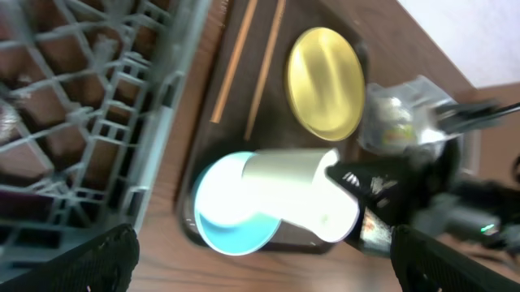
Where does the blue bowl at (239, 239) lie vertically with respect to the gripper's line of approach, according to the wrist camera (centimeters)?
17.5 cm down
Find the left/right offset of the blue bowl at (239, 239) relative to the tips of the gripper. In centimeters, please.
2.8 cm to the left
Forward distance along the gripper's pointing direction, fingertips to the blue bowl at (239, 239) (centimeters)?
~17.2 cm
